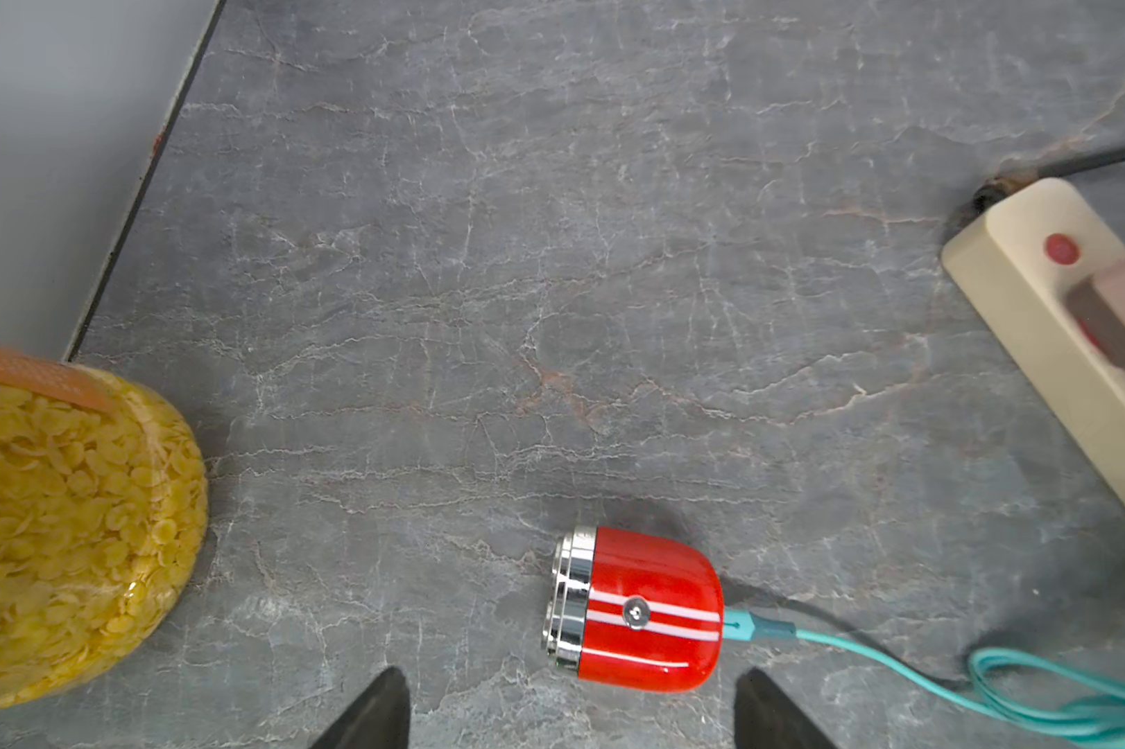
Input: Turned a quarter turn clockwise, would the beige power strip sit above the red shaver in the picture?
A. no
B. yes
Output: A.
Input: If a scanner read the photo column by column starting from the right, which would it reach first: the red shaver or the beige power strip?
A. the red shaver
B. the beige power strip
Output: B.
